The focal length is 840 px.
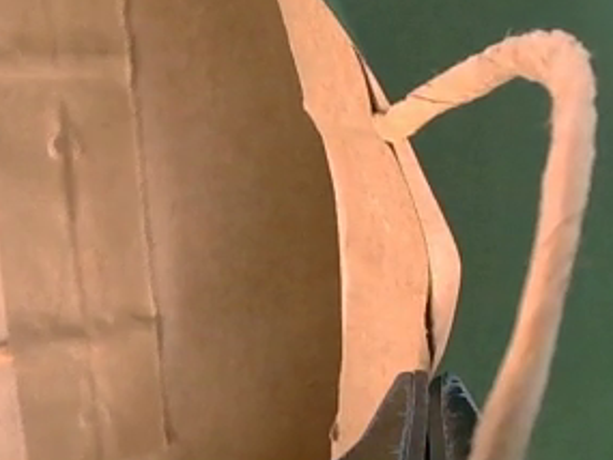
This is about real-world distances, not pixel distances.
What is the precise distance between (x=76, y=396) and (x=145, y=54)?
0.10 m

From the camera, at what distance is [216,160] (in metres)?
0.26

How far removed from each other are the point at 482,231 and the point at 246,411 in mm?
129

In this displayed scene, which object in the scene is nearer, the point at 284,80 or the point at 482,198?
the point at 482,198

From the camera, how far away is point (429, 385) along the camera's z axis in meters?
0.13

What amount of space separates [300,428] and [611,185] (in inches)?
5.32

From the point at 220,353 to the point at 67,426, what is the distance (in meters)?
0.05

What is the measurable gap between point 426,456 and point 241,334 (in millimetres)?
167

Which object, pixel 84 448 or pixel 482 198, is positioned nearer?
pixel 482 198

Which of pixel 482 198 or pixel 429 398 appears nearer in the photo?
pixel 429 398

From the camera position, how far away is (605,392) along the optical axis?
19.7cm

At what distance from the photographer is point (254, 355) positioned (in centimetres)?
26.8

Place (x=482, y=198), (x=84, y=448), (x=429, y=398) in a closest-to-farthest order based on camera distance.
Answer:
1. (x=429, y=398)
2. (x=482, y=198)
3. (x=84, y=448)

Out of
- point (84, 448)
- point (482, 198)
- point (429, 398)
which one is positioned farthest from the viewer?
point (84, 448)

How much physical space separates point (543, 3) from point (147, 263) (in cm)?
13.2

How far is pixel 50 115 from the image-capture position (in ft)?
0.77

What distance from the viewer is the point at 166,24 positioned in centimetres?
24.8

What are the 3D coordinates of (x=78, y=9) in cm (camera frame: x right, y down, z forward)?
(-5.9, -5.8, 23.8)

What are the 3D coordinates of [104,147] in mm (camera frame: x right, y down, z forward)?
(-54, -22, 243)

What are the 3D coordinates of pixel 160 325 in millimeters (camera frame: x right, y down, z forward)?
(-42, 28, 253)

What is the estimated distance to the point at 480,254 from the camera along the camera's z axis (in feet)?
0.54

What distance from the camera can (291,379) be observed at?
0.28 meters

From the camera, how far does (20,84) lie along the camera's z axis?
0.23 meters
